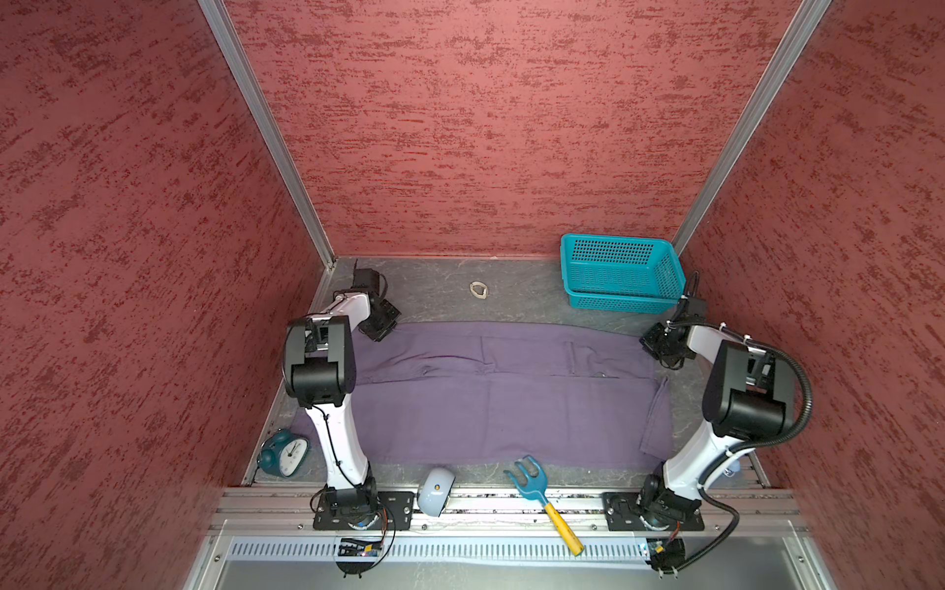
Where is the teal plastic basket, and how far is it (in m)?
(601, 272), 1.205 m
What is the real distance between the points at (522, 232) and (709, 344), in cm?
67.5
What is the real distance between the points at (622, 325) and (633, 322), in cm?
3.7
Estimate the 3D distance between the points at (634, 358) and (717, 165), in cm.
57.9
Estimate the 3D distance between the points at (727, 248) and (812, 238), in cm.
25.9
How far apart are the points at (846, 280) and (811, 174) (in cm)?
23.3
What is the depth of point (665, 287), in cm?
111.3
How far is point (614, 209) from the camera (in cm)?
111.2
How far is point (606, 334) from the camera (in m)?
1.047
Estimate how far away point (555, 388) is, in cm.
93.8
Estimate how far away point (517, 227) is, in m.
1.164
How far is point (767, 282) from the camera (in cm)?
85.4
